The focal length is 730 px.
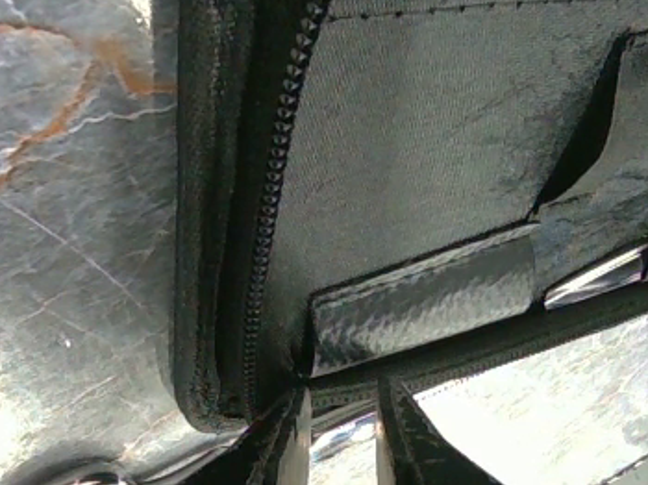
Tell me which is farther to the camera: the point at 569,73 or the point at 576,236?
the point at 576,236

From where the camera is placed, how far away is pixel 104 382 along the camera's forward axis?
0.414 ft

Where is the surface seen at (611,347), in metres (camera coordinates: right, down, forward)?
(0.100, 0.036, 0.247)

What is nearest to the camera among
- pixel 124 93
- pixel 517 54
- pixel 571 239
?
pixel 124 93

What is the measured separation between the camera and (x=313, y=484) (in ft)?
0.64

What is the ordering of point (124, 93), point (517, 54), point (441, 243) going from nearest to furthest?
1. point (124, 93)
2. point (517, 54)
3. point (441, 243)

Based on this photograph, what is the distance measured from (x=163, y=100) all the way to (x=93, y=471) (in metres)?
0.08

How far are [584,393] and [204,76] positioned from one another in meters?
0.22

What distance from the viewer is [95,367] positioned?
4.83 inches

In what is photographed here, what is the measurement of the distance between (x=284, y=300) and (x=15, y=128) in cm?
5.4

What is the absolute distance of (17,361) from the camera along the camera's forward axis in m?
0.11

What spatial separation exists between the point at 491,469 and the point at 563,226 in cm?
13.9

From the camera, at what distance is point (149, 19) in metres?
0.09

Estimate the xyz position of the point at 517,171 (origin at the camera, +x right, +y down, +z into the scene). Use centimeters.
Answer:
(3.7, -1.3, 13.8)

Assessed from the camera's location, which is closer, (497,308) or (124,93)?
(124,93)

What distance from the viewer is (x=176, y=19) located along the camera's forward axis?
0.300ft

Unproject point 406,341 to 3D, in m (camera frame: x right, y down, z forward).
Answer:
(0.017, 0.021, 0.150)

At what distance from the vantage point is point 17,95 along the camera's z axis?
0.285 feet

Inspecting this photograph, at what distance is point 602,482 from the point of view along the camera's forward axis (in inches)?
15.05

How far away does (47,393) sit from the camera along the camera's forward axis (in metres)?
0.12

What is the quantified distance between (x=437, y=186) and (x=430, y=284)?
24 millimetres

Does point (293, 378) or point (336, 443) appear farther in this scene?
point (336, 443)
